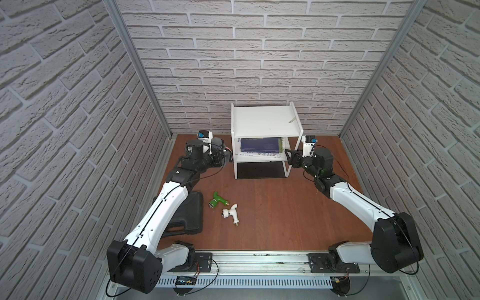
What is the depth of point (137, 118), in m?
0.91
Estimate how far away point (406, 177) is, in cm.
75.8
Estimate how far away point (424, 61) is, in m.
0.69
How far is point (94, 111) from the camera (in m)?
0.64
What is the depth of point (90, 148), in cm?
63.1
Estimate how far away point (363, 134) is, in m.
1.05
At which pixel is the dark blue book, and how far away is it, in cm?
(262, 145), 89.6 cm
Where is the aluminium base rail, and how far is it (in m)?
(251, 264), 0.761 m
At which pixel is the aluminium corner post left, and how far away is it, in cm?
(113, 6), 70.3 cm
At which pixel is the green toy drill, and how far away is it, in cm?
(217, 198), 92.3 cm
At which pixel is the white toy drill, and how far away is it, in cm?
(232, 211), 87.1 cm
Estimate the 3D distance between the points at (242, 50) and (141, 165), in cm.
76.5
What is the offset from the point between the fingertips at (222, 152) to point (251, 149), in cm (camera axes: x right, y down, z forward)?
12.8, -1.3, 9.2
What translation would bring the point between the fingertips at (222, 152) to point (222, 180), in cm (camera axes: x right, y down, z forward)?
-2.5, 15.7, 21.6
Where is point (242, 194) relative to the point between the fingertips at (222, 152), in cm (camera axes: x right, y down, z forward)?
8.3, 22.3, 17.1
